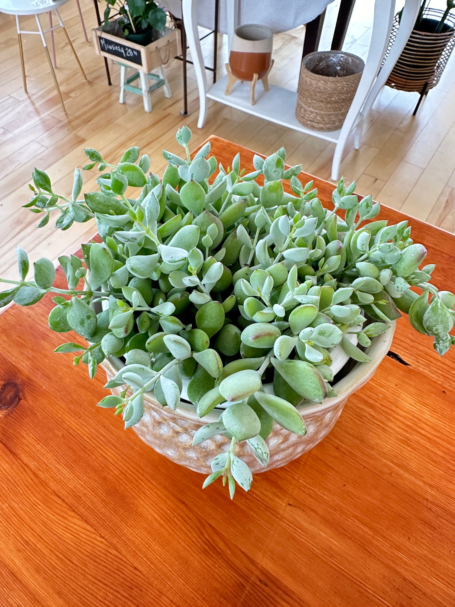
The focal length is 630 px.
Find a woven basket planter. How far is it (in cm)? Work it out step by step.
Position in the image: (327, 88)
Edge pixels: (312, 128), (341, 51)
Apparent size = √((341 − 312)² + (128 − 51)²) = 82 px
True size ≈ 24.6 cm
Distance from the camera = focal length × true size / apparent size = 630 × 24.6 / 82 = 189.0 cm
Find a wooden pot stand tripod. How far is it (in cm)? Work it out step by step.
Position in the image: (251, 84)
Edge pixels: (227, 82), (268, 80)
Apparent size = √((268 − 227)² + (82 − 80)²) = 41 px
True size ≈ 13.0 cm
Distance from the camera = focal length × true size / apparent size = 630 × 13.0 / 41 = 199.8 cm
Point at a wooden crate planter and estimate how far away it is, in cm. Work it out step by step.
Position in the image: (138, 50)
Edge pixels: (94, 46), (181, 53)
Apparent size = √((181 − 94)² + (53 − 46)²) = 87 px
True size ≈ 28.4 cm
Distance from the camera = focal length × true size / apparent size = 630 × 28.4 / 87 = 205.7 cm
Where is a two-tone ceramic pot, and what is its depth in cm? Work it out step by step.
Position in the image: (251, 51)
Edge pixels: (245, 79), (256, 25)
Apparent size = √((256 − 245)² + (79 − 25)²) = 55 px
True size ≈ 16.8 cm
Distance from the camera = focal length × true size / apparent size = 630 × 16.8 / 55 = 192.4 cm
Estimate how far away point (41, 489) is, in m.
0.951
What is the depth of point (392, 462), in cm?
97.9
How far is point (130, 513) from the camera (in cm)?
94.2
